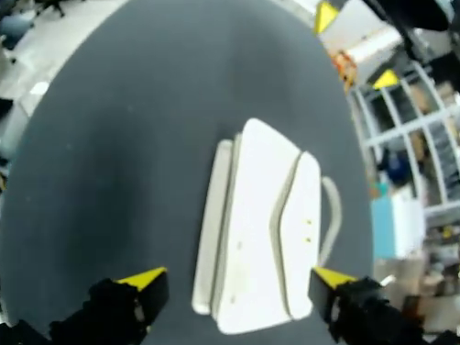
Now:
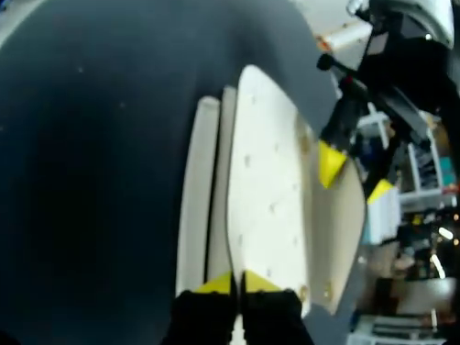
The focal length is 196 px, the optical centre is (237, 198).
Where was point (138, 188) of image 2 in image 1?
[177, 205]
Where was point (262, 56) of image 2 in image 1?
[273, 92]
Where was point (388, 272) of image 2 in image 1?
[416, 289]
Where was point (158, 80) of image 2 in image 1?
[189, 126]
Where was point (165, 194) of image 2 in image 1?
[196, 209]
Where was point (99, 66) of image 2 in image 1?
[143, 115]
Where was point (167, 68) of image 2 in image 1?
[194, 115]
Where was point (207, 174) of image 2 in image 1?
[225, 196]
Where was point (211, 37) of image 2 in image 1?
[227, 82]
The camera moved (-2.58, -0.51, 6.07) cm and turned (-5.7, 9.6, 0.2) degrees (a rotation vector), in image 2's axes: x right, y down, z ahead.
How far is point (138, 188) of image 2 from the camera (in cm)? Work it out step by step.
Same point in image 1: (177, 205)
Lens distortion: too large to triangulate
Depth ≈ 12.5 cm
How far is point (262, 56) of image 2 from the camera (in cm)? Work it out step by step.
Same point in image 1: (273, 92)
Lens distortion: too large to triangulate
Depth ≈ 24.8 cm
